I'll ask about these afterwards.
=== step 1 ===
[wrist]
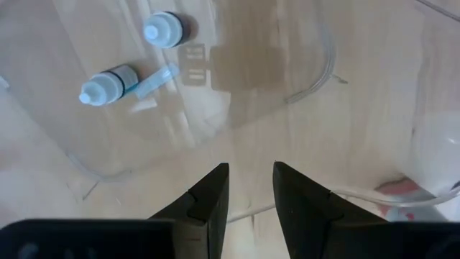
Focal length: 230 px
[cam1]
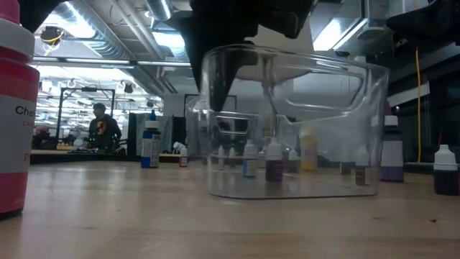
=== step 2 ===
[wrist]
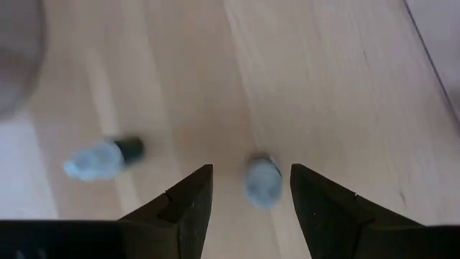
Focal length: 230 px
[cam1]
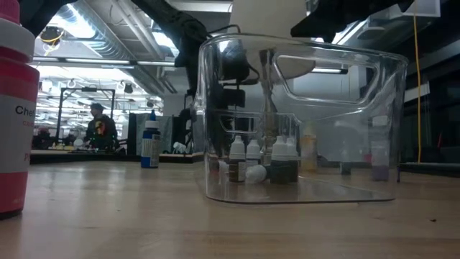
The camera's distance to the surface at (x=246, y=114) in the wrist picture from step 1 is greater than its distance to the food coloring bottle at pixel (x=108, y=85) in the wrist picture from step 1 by 4.2 centimetres.
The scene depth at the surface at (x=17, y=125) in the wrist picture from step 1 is 19.7 centimetres.
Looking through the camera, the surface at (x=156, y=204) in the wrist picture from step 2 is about 6.5 centimetres away.
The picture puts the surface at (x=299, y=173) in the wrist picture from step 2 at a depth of 9.1 centimetres.
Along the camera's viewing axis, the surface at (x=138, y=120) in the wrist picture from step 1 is 19.3 centimetres out.
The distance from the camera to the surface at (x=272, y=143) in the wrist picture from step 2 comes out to 13.9 centimetres.
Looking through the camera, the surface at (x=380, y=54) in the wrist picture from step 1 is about 17.1 centimetres away.
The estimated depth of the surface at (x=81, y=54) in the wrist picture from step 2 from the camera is 15.0 centimetres.
